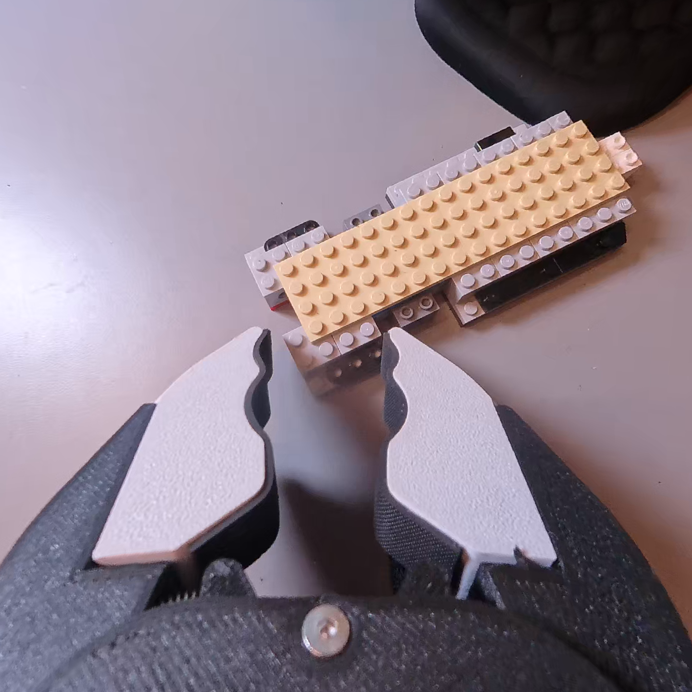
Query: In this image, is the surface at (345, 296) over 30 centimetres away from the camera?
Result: No
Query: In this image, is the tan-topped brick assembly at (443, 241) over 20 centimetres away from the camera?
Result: No
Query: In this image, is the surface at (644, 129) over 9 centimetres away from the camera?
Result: Yes
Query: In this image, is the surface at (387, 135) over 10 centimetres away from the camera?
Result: Yes
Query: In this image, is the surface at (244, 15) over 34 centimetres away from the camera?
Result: No
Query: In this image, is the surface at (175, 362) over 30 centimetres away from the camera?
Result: No
